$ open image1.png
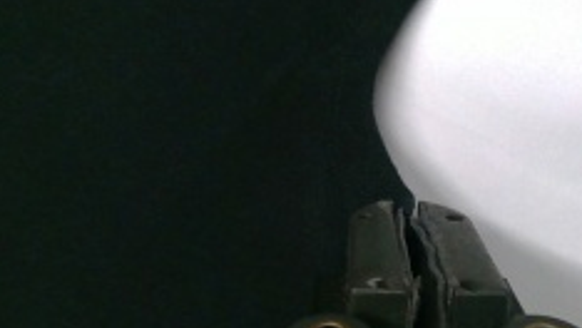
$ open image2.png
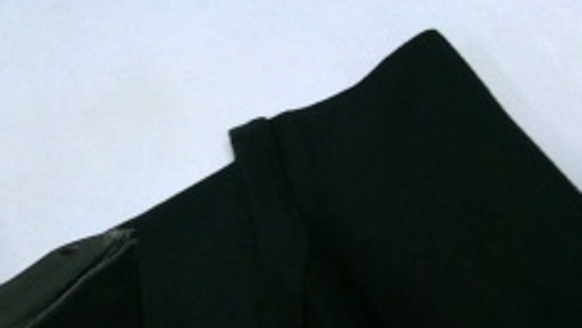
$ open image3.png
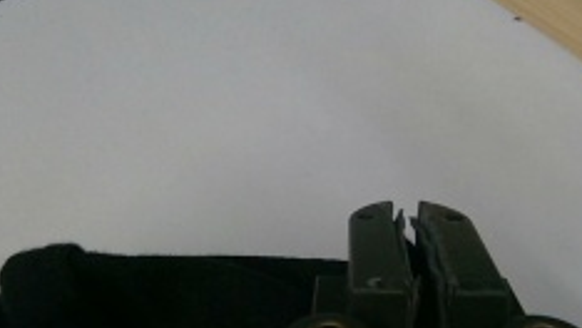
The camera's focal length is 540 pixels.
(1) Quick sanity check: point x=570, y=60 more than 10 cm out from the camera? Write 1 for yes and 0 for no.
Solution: 1
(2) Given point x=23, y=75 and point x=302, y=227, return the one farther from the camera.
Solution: point x=23, y=75
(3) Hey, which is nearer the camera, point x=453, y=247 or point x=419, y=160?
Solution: point x=453, y=247
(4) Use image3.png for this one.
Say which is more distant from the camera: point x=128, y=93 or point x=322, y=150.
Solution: point x=128, y=93
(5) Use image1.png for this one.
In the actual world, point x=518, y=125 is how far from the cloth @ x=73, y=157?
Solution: 14.7 cm
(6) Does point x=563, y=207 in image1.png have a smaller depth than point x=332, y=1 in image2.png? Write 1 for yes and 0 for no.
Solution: 1
